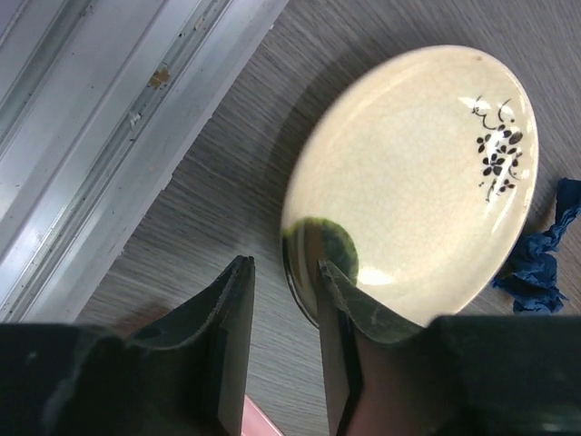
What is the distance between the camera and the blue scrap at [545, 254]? 22.8 centimetres
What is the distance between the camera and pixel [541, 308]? 22.3 centimetres
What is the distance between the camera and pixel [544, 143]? 21.6 centimetres
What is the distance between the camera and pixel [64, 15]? 14.1 centimetres
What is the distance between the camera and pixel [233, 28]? 13.8 centimetres
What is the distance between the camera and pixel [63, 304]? 14.8 centimetres
